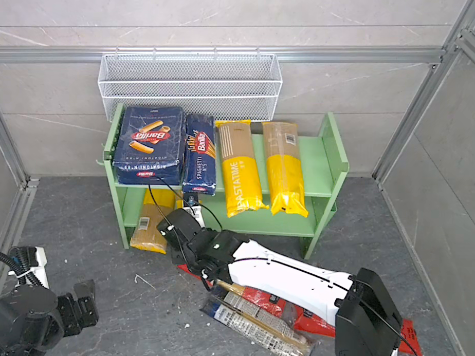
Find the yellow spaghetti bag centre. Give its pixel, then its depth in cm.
(287, 183), 80.0 cm
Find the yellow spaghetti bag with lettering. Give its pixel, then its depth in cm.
(243, 190), 78.7 cm
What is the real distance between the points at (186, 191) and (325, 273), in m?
0.340
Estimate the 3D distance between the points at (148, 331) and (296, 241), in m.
0.475
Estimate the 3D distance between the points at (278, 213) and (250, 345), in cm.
33.4
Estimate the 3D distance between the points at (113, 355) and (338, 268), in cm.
62.5
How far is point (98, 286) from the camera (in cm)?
97.4
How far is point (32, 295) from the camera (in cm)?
44.0
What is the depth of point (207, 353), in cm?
87.1
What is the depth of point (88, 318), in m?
0.570
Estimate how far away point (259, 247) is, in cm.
60.5
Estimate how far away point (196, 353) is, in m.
0.869
